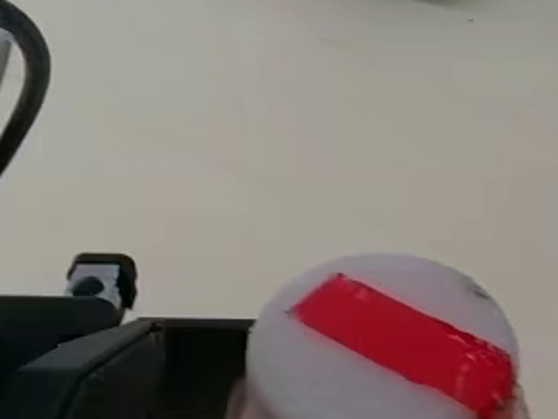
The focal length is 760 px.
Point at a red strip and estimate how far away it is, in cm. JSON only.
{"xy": [433, 354], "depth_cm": 9.5}
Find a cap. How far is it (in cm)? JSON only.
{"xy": [381, 354], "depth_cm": 9.6}
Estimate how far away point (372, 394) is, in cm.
9.3
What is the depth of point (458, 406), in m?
0.091
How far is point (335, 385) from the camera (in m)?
0.094
